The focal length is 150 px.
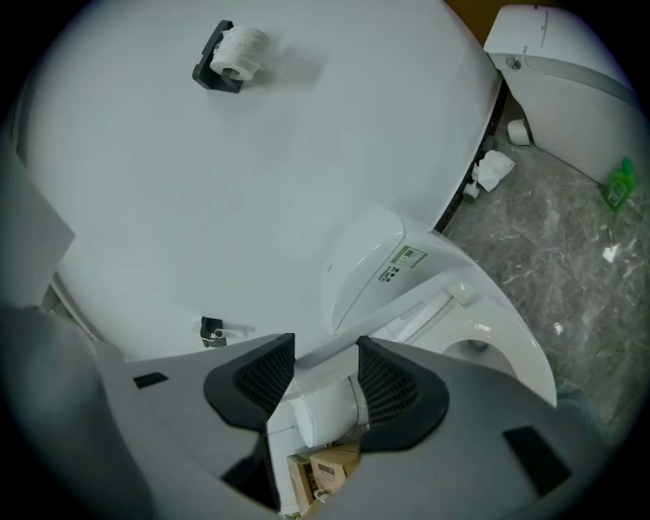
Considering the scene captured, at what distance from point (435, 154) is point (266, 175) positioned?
0.626m

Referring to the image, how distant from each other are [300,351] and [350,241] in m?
1.170

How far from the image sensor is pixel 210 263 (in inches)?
19.95

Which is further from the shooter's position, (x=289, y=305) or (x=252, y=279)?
(x=289, y=305)

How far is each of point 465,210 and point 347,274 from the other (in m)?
0.760

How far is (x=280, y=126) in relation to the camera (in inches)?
12.73

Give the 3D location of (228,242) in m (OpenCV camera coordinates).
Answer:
(-0.342, -0.067, 0.481)

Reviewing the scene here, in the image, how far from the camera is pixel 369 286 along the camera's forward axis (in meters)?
0.341

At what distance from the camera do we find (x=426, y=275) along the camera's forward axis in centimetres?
32.9

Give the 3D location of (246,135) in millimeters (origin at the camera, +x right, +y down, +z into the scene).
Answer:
(-212, -336, 314)

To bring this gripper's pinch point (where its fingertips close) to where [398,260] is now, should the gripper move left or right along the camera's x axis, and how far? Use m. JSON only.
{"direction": "right", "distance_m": 0.156}

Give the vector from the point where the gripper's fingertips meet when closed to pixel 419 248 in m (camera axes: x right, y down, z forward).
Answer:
(0.193, -0.079, 0.170)

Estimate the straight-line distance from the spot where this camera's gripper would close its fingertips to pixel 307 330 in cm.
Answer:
95.1

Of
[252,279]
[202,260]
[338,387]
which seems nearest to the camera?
[202,260]

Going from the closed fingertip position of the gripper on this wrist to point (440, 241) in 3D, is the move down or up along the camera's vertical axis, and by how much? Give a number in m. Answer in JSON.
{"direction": "up", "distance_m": 0.097}

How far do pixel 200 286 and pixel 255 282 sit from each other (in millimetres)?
254

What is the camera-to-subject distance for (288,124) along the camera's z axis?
1.066 ft

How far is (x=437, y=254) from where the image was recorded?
0.288m

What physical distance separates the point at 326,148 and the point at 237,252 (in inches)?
17.95

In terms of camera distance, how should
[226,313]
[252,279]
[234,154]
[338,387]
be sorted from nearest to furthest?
1. [234,154]
2. [252,279]
3. [226,313]
4. [338,387]

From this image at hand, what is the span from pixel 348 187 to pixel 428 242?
0.317m

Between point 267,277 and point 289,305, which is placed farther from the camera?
point 289,305

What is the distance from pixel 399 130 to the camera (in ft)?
1.261

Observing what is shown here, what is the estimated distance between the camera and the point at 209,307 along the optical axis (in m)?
0.635

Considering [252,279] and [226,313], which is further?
[226,313]

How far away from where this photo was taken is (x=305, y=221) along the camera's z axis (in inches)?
20.28

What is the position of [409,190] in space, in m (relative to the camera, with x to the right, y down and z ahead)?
(0.331, -0.280, 0.530)
